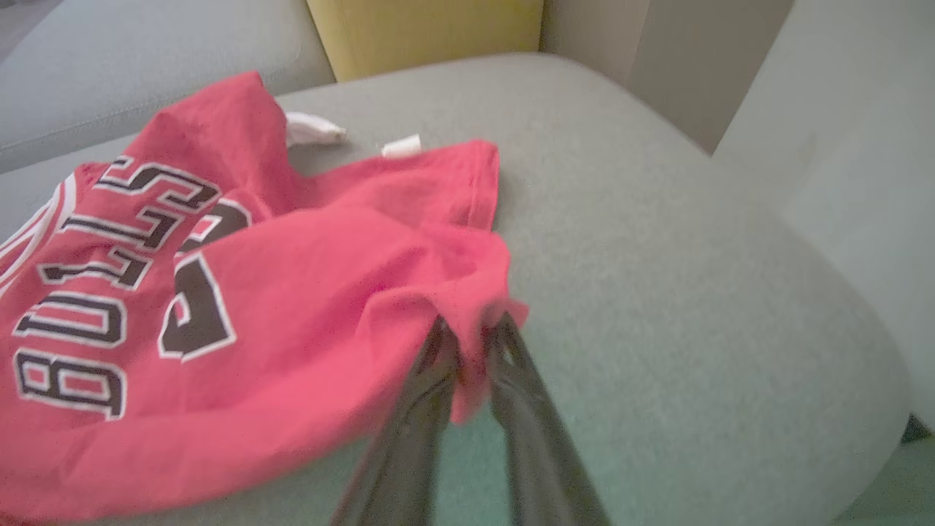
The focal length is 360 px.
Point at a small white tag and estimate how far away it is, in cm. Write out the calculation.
Location: (407, 147)
Endpoints: (382, 154), (420, 142)
Size in pixels = sqrt((420 - 382)^2 + (154 - 142)^2) = 40 px
True size: about 2.7 cm
Distance from the camera = focal length * true size / size in pixels = 360 * 2.7 / 40 = 24.3 cm
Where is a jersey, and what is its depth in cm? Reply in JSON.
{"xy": [229, 289], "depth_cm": 15.9}
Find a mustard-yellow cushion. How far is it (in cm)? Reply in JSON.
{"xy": [384, 35], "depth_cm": 45.5}
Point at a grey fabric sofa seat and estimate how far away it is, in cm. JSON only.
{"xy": [716, 355], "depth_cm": 19.5}
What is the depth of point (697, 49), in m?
0.443
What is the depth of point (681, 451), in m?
0.174
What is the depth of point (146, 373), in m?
0.174
